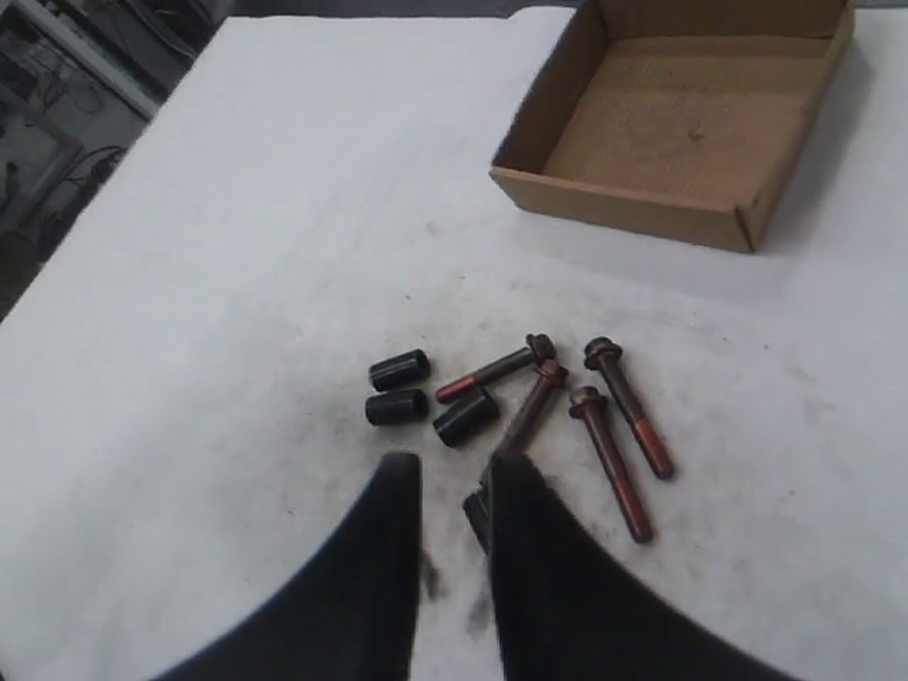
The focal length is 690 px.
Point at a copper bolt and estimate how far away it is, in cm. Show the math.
Position in the image: (541, 348)
Edge pixels: (435, 393), (551, 342)
Apparent span = sqrt((551 - 435)^2 + (393 - 342)^2) = 127 px
Real span ≈ 7.4 cm
Depth = focal length * real span / apparent span = 690 * 7.4 / 127 = 40.2 cm
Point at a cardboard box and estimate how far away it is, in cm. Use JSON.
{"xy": [663, 121], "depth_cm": 42.1}
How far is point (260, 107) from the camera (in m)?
0.678
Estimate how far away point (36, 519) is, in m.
0.534
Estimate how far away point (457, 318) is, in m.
0.428
